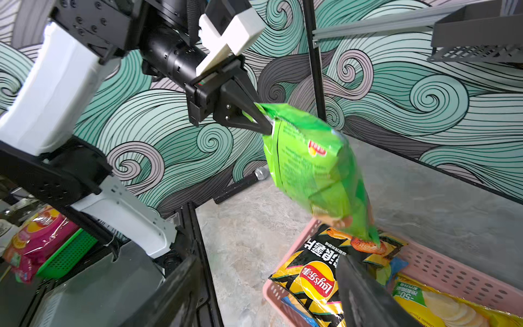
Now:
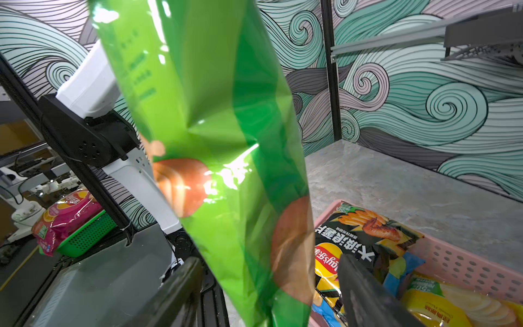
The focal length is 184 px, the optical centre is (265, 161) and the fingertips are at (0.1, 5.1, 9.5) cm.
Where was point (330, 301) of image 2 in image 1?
[322, 324]
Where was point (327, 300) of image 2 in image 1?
[319, 322]
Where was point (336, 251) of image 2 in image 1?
[326, 271]
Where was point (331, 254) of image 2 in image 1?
[321, 274]
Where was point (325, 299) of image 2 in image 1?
[318, 320]
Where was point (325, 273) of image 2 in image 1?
[317, 295]
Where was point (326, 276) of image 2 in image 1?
[318, 299]
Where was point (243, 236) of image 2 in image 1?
out of view
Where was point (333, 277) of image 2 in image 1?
[324, 301]
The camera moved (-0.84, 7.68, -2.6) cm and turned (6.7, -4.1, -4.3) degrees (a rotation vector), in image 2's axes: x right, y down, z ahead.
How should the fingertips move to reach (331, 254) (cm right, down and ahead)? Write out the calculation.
In image 1: (321, 274)
Lens distortion: small
Without the rotation = (321, 274) rotated by (-6.7, 4.1, 4.3) degrees = (331, 314)
Disparity in y = 314 - 254 = 60 px
Pixels from centre = 314 - 161 = 153 px
Depth = (focal length * move down - pixels from centre * move ahead) / disparity = (184 * 7.68 - 153 * (-2.6)) / 60 = (1413.12 - (-397.8)) / 60 = 1810.92 / 60 = 30.2 cm
Right of the camera: about 10.7 cm
Down from the camera: about 14.2 cm
From the fingertips = (right, down, depth) - fingertips = (10.7, 14.2, 30.2) - (0.1, 5.1, 9.5) = (10.6, 9.1, 20.7) cm
Between the fingers? no
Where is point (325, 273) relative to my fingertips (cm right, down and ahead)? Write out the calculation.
In image 1: (317, 295)
Lens distortion: small
Without the rotation = (317, 295) rotated by (-6.7, 4.1, 4.3) degrees = (325, 340)
Disparity in y = 340 - 273 = 67 px
Pixels from centre = 340 - 161 = 179 px
Depth = (focal length * move down - pixels from centre * move ahead) / disparity = (184 * 7.68 - 179 * (-2.6)) / 67 = (1413.12 - (-465.4)) / 67 = 1878.52 / 67 = 28.0 cm
Right of the camera: about 9.2 cm
Down from the camera: about 15.9 cm
From the fingertips = (right, down, depth) - fingertips = (9.2, 15.9, 28.0) - (0.1, 5.1, 9.5) = (9.1, 10.8, 18.5) cm
Between the fingers? no
